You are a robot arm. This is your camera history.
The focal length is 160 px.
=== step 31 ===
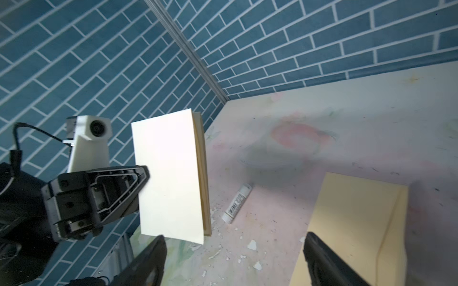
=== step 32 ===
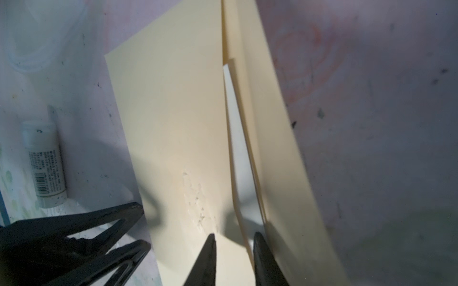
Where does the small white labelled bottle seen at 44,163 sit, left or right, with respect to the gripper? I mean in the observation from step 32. Left
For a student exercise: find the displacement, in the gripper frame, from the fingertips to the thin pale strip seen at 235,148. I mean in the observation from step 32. 0.3 cm to the right, 4.6 cm up, 2.1 cm forward
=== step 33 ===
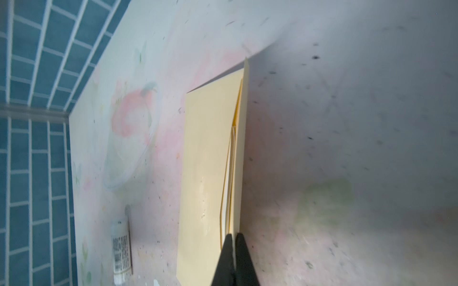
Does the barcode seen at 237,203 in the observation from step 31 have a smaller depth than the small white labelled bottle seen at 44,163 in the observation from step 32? No
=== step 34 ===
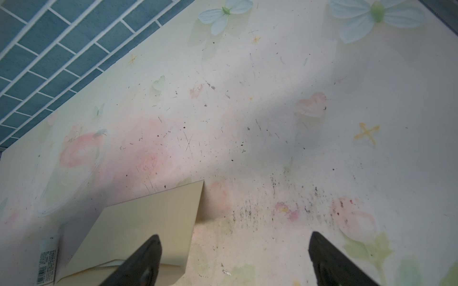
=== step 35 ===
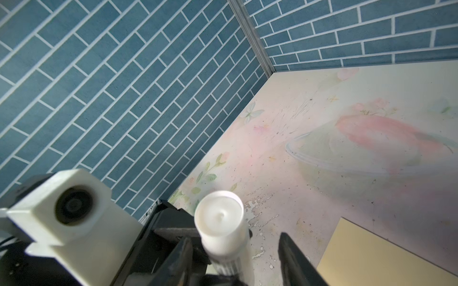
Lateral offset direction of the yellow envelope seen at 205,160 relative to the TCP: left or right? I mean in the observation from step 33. Left
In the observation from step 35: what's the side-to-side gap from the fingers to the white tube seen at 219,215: 0.5 cm to the left
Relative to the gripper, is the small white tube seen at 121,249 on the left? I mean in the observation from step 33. Yes
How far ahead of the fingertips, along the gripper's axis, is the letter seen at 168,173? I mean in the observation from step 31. 9.1 cm
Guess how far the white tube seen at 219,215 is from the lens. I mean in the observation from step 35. 7.7 cm
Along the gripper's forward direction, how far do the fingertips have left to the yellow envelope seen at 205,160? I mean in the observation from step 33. 8.9 cm
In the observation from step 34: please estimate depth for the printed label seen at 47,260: 31.4 cm
